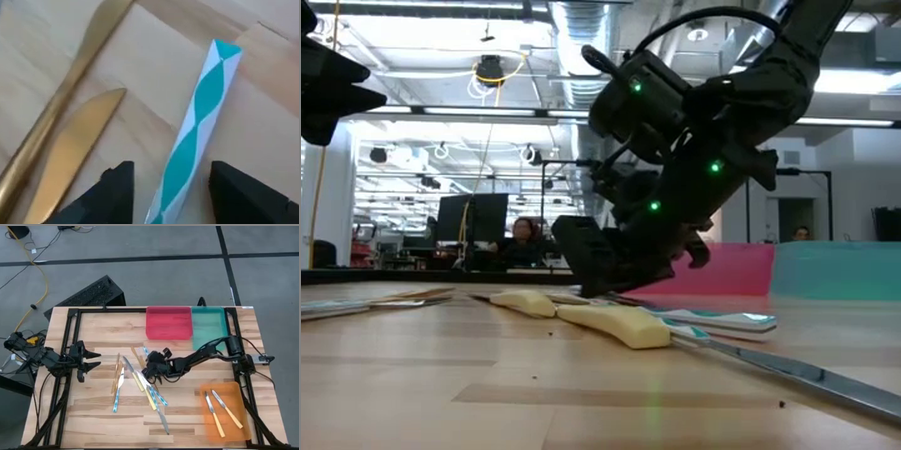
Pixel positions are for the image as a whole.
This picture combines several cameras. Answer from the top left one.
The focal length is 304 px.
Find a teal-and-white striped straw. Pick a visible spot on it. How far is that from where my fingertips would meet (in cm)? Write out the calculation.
Where the fingertips would meet: pixel (174, 174), depth ≈ 10.9 cm
Teal-and-white striped straw: pixel (193, 140), depth ≈ 11.9 cm
Ahead = object depth − fingertip depth = 11.9 − 10.9 = 1.0 cm
Right of the fingertips ≈ 0.8 cm
Down from the fingertips ≈ -1.2 cm
Distance = √(ahead² + right² + down²) = √(1.0² + 0.8² + (-1.2)²) = 1.8 cm
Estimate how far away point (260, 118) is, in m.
0.13
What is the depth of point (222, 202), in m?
0.09
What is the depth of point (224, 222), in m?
0.09
